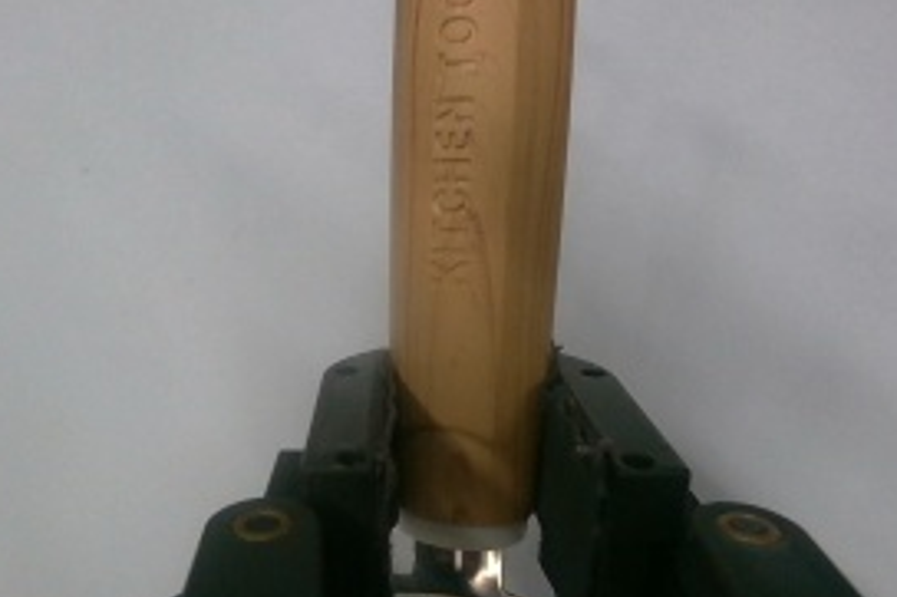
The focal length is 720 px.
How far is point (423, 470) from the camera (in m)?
0.098
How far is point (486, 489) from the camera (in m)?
0.097
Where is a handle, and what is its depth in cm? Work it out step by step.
Position in the image: (483, 77)
Endpoints: (395, 259), (556, 270)
Size in the image = √((556 − 395)² + (270 − 259)²) = 161 px
True size ≈ 2.1 cm
Distance = focal length × true size ÷ size in the image = 720 × 2.1 ÷ 161 = 9.4 cm
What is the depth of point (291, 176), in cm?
18.7
